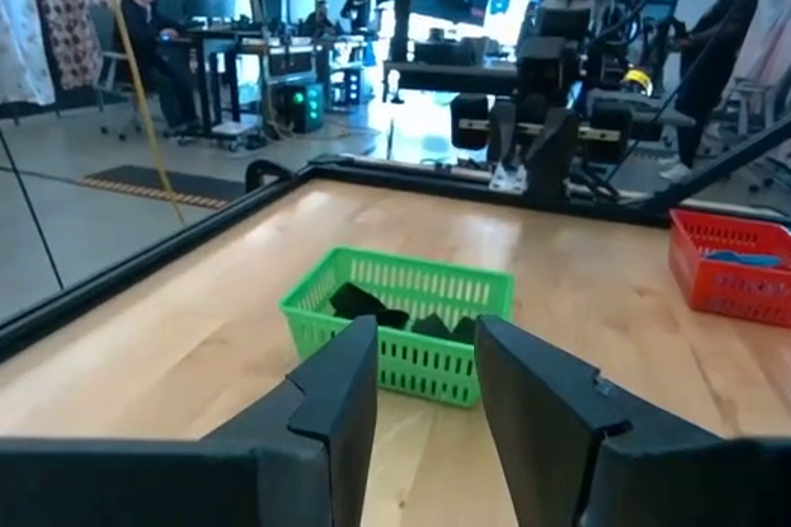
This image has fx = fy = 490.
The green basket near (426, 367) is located 21.5 centimeters from the end effector's fingertips.
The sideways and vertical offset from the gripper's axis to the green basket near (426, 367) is 1.8 centimeters to the right and 11.9 centimeters down.
